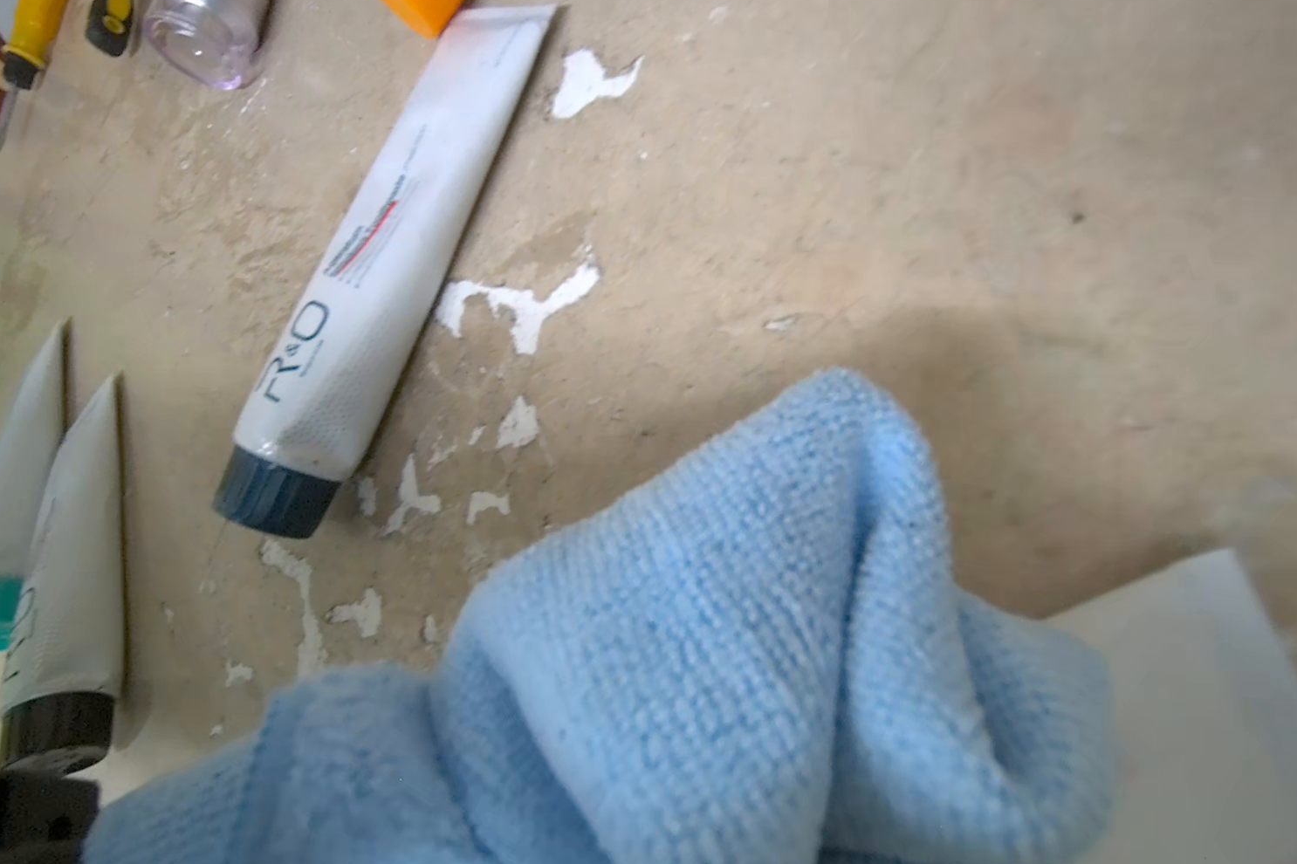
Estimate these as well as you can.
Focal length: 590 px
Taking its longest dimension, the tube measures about 169 mm.
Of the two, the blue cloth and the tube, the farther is the tube.
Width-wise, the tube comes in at 34 mm.
